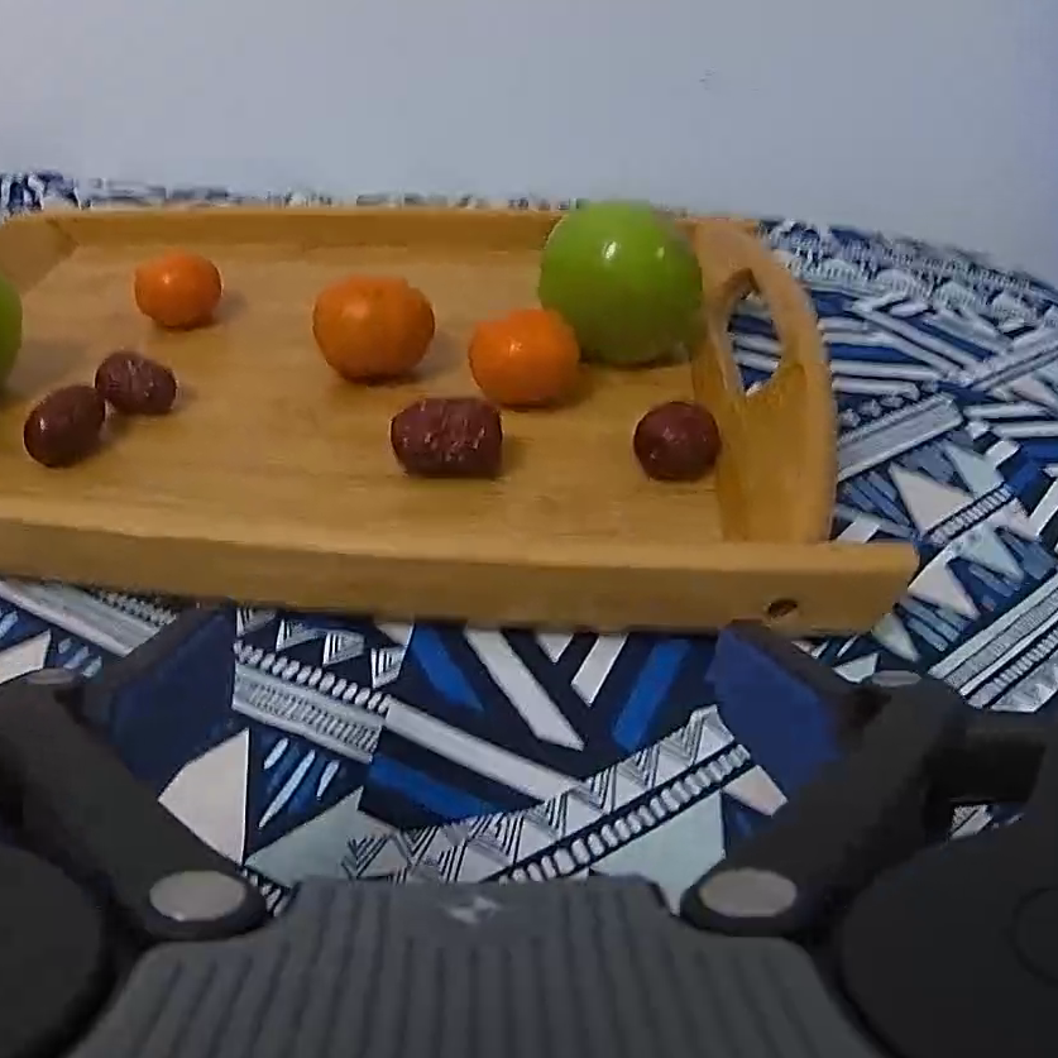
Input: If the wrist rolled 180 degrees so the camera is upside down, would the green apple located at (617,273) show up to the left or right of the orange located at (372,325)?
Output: Left
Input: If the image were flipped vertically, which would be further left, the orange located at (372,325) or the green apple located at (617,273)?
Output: The orange
